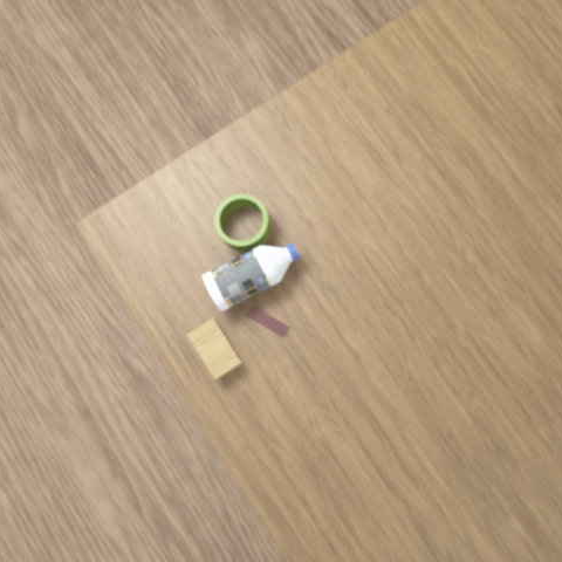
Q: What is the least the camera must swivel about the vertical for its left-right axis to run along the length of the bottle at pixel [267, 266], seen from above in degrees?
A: Roughly 27°
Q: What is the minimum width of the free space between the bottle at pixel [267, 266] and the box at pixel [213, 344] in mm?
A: Roughly 18 millimeters
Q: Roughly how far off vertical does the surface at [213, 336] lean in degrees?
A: Roughly 90°
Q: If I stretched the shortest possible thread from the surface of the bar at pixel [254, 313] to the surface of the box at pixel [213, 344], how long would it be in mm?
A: Roughly 47 millimeters
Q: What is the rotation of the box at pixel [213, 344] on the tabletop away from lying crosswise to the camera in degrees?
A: Roughly 57°
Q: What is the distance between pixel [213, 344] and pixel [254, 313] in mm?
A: Roughly 91 millimeters
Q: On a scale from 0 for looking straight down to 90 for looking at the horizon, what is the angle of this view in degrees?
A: Roughly 10°
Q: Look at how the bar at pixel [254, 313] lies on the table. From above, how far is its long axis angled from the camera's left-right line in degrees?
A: Roughly 31°
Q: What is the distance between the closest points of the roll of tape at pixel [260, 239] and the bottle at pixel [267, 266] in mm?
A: Roughly 8 millimeters
